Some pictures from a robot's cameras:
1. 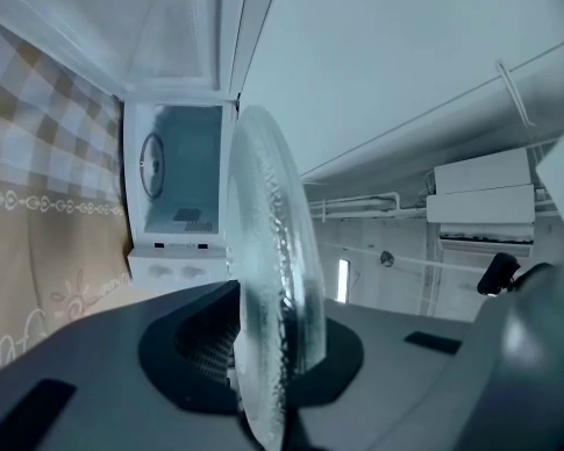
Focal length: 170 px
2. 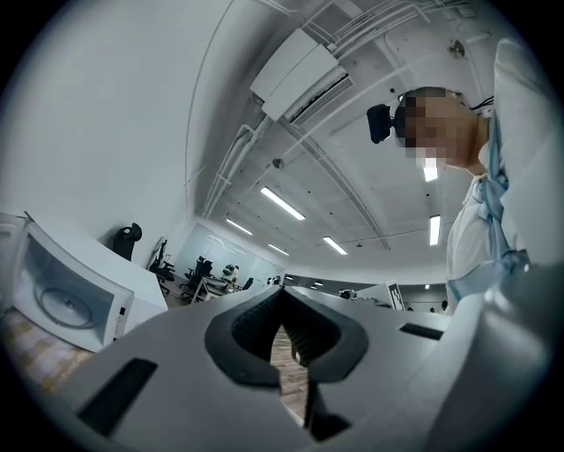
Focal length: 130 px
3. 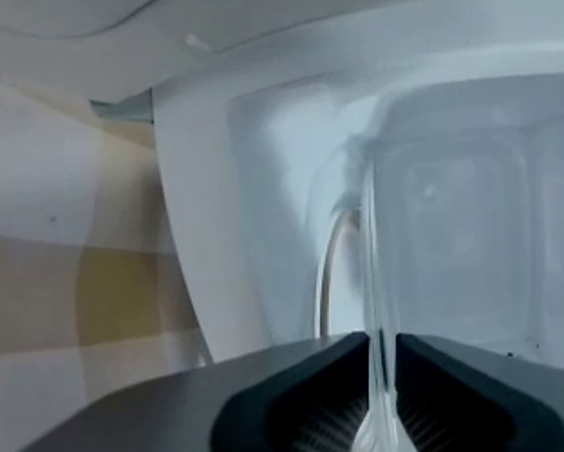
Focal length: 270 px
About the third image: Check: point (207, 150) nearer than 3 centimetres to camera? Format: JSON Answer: {"value": false}
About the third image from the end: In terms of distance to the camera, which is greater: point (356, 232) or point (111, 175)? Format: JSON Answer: {"value": "point (356, 232)"}
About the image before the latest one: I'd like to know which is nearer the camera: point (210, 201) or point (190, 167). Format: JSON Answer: {"value": "point (190, 167)"}
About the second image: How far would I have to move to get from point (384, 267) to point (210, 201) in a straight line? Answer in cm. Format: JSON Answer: {"value_cm": 615.9}
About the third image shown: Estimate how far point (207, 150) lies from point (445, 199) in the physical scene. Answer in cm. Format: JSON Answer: {"value_cm": 28.2}
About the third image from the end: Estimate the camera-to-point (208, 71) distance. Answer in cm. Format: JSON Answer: {"value_cm": 16.8}
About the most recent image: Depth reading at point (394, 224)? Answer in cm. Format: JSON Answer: {"value_cm": 30.5}
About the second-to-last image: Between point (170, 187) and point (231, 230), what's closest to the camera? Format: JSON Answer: {"value": "point (170, 187)"}
